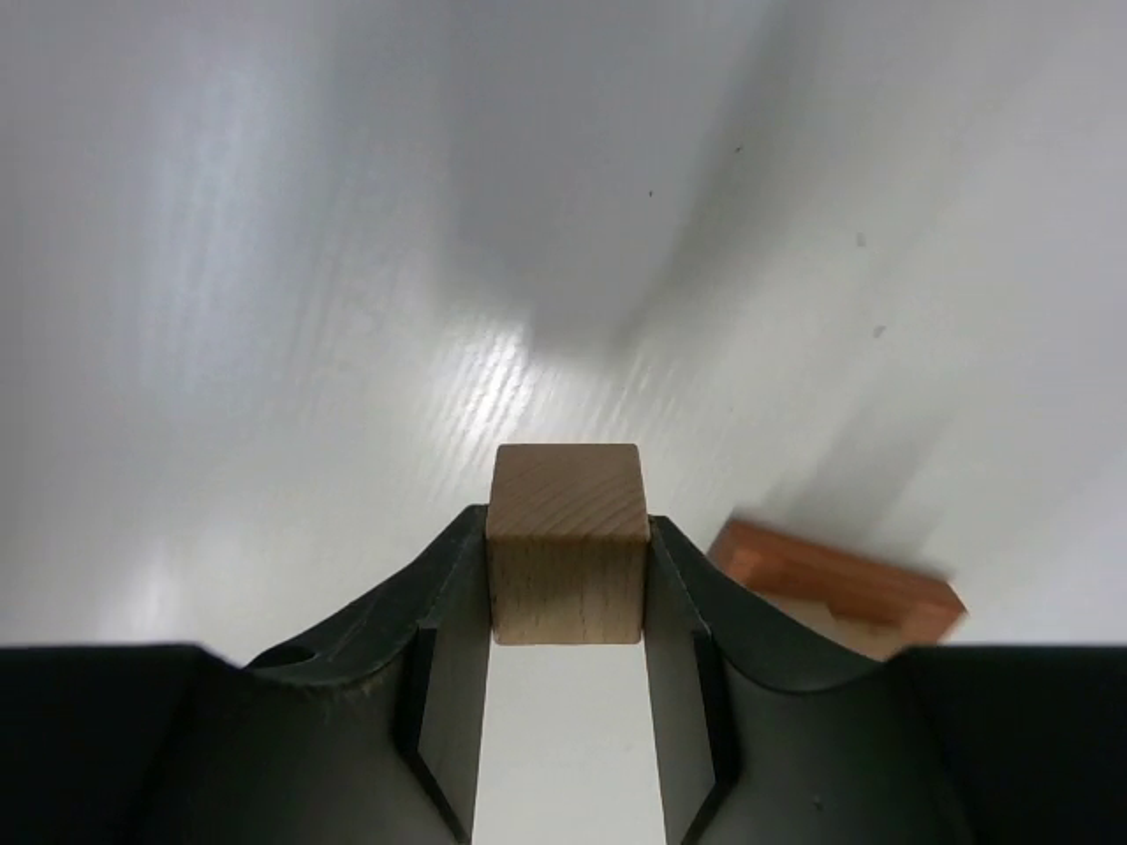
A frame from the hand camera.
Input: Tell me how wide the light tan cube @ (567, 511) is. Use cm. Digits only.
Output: 2.8
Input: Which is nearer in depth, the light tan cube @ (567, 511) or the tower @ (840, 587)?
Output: light tan cube
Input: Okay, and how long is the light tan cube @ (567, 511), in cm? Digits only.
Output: 4.0
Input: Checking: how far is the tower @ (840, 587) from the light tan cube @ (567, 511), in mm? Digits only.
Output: 135
